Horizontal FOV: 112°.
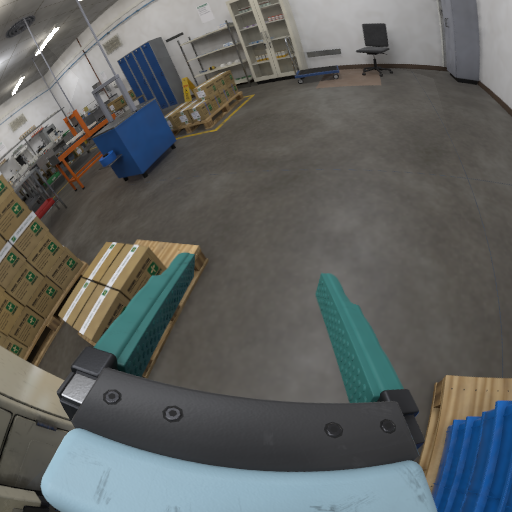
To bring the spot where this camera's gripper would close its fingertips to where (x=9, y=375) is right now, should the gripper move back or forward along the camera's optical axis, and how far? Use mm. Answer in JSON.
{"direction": "forward", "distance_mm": 68}

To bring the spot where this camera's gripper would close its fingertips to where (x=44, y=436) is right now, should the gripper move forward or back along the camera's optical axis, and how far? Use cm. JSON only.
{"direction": "forward", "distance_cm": 3.7}

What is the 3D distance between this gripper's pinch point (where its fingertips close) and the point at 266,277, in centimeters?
124.0

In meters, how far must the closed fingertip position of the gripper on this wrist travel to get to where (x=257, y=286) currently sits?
1.22

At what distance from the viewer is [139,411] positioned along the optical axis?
4.7cm

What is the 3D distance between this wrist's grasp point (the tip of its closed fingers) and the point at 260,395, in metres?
1.02

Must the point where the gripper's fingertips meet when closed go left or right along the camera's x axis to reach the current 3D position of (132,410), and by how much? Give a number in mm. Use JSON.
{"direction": "left", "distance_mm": 28}

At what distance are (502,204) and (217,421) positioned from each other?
199.9cm

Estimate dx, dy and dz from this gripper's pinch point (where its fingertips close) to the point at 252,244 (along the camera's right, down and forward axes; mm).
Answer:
(-22, -82, 1425)

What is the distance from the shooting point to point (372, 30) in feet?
9.46

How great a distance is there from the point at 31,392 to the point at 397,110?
3272 mm

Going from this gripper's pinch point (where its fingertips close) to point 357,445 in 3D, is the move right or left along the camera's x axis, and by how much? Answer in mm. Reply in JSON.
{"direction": "right", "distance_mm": 23}

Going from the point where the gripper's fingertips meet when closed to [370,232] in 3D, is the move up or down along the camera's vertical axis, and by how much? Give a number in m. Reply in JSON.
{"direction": "up", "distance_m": 0.144}

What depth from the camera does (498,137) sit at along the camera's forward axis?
5.101 ft

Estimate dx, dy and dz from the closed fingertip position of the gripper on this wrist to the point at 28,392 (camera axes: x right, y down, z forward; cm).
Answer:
(-32.7, 18.3, 7.1)

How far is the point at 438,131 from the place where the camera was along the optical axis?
1.83 meters

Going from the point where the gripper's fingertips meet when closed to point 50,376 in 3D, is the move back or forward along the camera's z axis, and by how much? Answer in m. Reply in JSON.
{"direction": "forward", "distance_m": 0.221}

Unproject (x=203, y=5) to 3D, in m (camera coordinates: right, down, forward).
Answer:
(-1.046, -4.991, 3.458)

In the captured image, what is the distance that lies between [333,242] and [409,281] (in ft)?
1.55

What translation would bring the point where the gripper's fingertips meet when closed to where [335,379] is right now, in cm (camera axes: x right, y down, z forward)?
(32.4, 49.2, 78.9)
